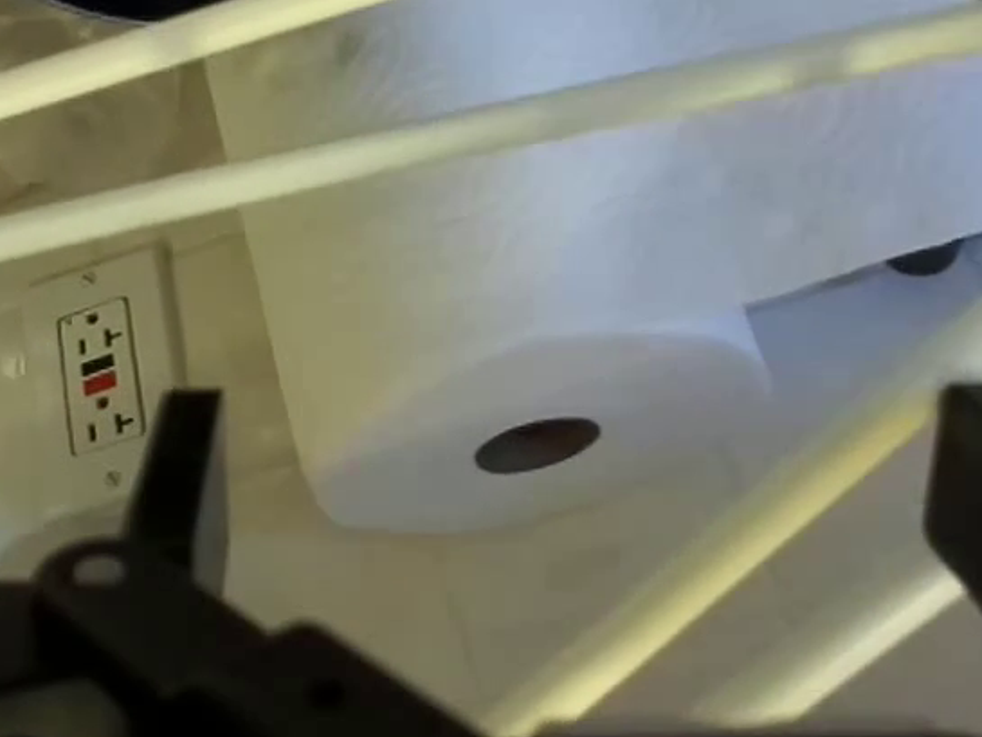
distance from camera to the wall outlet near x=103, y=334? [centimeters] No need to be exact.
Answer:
about 59 cm
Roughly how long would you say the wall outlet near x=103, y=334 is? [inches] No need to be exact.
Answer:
about 4 in
